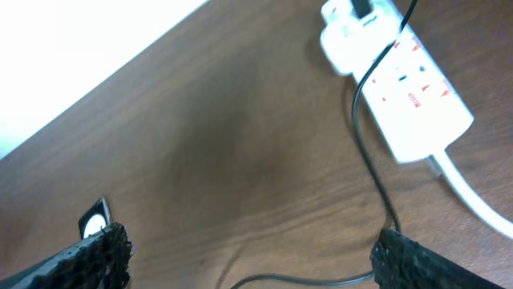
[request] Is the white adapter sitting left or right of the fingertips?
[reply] My answer: right.
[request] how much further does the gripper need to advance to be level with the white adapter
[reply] Roughly 14.5 cm ahead of the tips.
